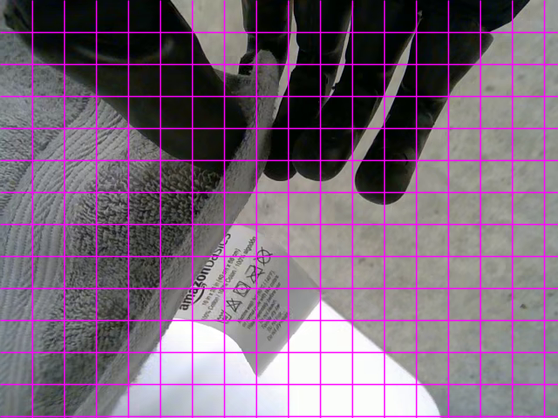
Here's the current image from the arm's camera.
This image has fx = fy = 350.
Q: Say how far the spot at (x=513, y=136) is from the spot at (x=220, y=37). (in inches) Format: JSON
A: {"value_in": 21.3}
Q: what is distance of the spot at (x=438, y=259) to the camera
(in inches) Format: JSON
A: {"value_in": 22.2}
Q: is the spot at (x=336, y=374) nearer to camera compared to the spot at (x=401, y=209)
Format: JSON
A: {"value": true}
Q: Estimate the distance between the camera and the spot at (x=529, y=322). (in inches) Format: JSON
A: {"value_in": 20.6}
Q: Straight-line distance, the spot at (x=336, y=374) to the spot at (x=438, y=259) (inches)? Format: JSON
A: {"value_in": 9.9}
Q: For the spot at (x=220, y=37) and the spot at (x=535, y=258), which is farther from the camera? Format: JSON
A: {"value": "spot at (x=220, y=37)"}
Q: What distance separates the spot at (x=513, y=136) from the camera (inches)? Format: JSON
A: {"value_in": 20.0}
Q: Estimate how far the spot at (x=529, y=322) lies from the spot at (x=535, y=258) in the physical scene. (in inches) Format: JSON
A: {"value_in": 4.0}
